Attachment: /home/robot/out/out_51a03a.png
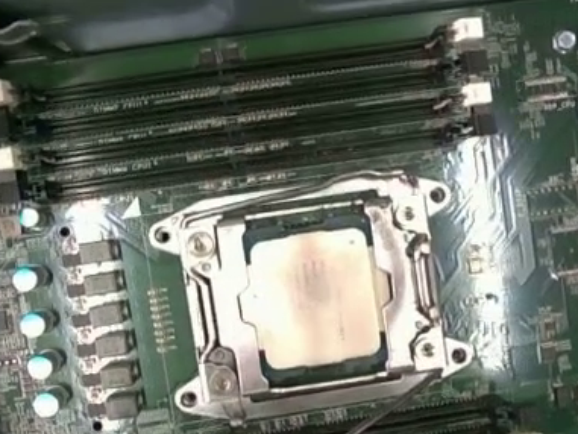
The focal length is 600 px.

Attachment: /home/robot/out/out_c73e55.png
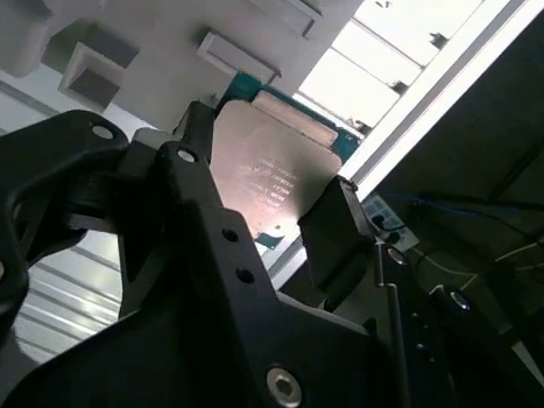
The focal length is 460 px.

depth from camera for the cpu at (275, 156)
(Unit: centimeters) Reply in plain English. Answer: The cpu at (275, 156) appears at a camera distance of 14.3 cm.
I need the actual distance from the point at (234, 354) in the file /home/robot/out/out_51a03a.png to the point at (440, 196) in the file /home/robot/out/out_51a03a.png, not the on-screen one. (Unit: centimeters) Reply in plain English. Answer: The distance from the point at (234, 354) in the file /home/robot/out/out_51a03a.png to the point at (440, 196) in the file /home/robot/out/out_51a03a.png is 9.0 cm.
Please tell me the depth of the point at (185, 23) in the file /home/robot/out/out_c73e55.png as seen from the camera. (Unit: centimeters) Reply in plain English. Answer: The camera's distance to the point at (185, 23) in the file /home/robot/out/out_c73e55.png comes out to 30.1 cm.
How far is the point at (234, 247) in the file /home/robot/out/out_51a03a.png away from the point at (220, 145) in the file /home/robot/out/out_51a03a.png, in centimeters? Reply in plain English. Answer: The estimated distance from the point at (220, 145) in the file /home/robot/out/out_51a03a.png to the point at (234, 247) in the file /home/robot/out/out_51a03a.png is 3.5 cm.
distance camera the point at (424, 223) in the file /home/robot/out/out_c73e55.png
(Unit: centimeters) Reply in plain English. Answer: The camera depth at the point at (424, 223) in the file /home/robot/out/out_c73e55.png is 141.7 cm.
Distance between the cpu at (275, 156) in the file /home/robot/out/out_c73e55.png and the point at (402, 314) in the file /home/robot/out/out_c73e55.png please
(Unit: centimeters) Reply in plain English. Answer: The 3D distance between the cpu at (275, 156) in the file /home/robot/out/out_c73e55.png and the point at (402, 314) in the file /home/robot/out/out_c73e55.png comes to 6.5 cm.
